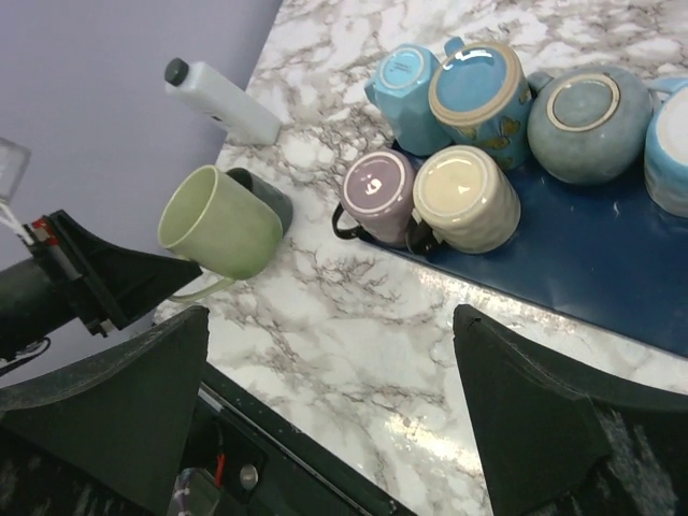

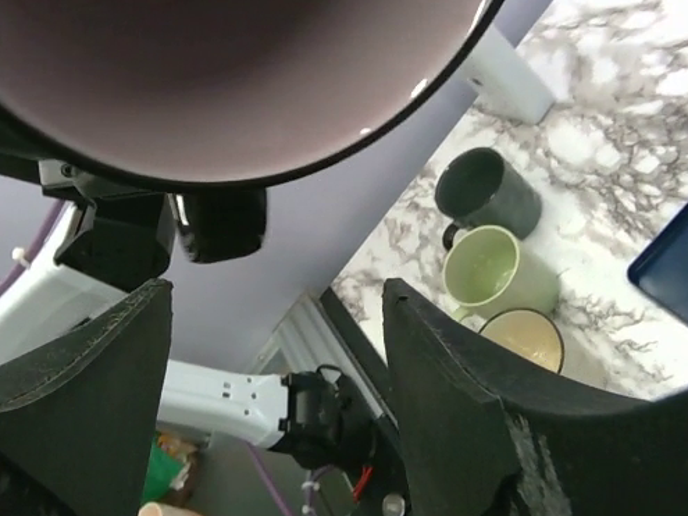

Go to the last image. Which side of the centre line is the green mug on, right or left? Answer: right
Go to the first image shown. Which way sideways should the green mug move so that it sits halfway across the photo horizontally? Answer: right
